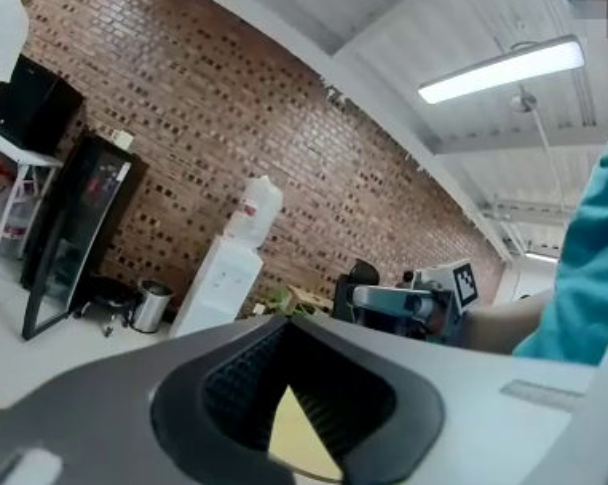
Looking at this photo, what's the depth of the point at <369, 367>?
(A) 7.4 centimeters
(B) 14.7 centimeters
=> (A)
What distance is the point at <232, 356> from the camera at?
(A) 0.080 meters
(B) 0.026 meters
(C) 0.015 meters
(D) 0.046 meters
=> (A)
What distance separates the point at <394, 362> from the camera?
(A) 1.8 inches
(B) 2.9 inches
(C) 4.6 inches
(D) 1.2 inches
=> (B)
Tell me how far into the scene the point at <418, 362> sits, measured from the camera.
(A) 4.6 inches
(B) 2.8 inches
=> (B)
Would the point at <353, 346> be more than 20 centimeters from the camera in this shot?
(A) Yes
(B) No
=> (B)
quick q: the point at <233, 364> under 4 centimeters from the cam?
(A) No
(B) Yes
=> (A)
